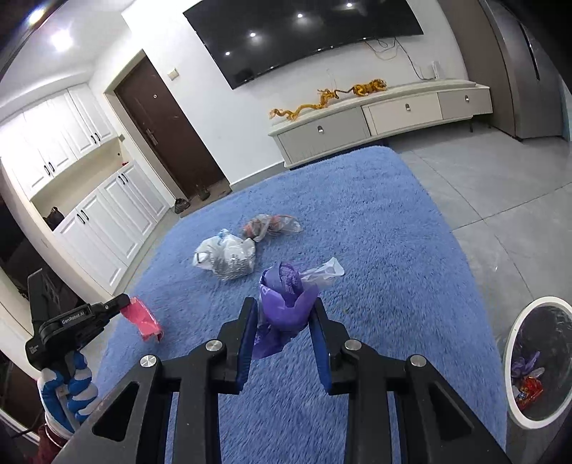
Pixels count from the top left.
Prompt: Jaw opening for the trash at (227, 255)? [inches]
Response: about 2.3 in

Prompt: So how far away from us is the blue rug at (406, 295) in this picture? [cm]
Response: about 15.8 cm

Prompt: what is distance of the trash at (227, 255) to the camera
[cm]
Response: about 27.3 cm

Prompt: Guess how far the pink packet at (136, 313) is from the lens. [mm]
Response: about 239 mm

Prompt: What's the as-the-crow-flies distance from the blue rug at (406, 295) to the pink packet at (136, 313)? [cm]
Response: about 31.3 cm

